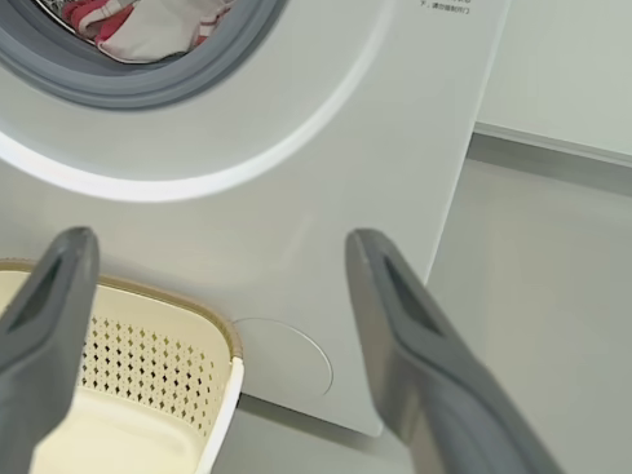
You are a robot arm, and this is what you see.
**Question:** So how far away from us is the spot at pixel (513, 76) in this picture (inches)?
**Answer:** Roughly 40.1 inches.

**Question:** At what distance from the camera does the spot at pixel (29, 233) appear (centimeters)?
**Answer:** Roughly 55.7 centimeters.

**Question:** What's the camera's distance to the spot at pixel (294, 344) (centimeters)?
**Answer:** Roughly 56.5 centimeters.

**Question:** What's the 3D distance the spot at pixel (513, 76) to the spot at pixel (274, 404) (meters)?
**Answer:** Roughly 0.645 meters.

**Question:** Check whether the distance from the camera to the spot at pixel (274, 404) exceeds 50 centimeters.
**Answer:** Yes.

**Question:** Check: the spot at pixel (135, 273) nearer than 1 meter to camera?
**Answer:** Yes.

